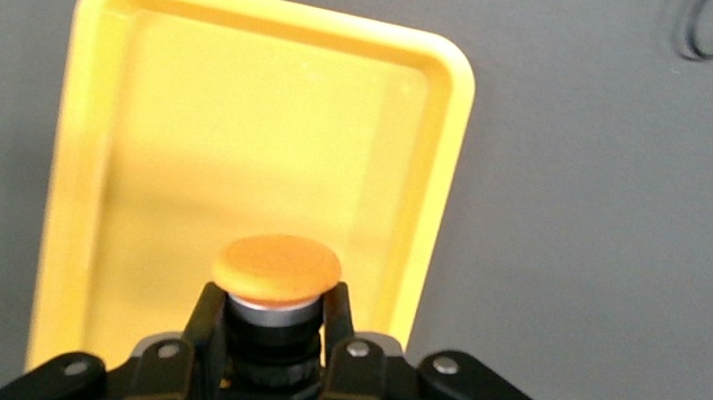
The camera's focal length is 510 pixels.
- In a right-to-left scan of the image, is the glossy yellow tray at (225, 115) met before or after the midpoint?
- After
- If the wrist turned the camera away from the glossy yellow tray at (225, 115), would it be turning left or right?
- Right
